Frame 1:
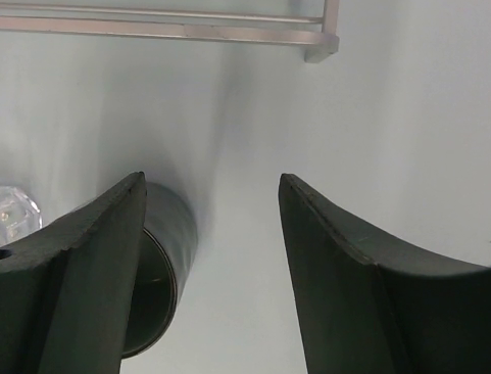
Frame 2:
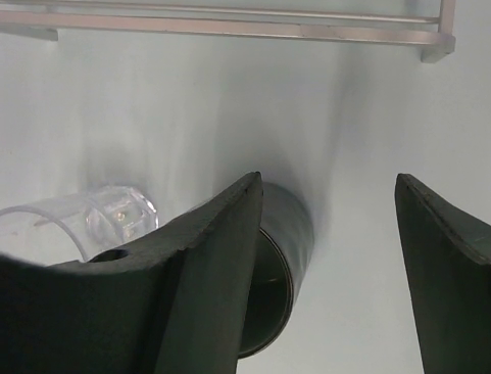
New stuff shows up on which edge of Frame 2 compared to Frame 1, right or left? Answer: left
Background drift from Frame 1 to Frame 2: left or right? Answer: right
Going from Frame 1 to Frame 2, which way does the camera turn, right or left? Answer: left
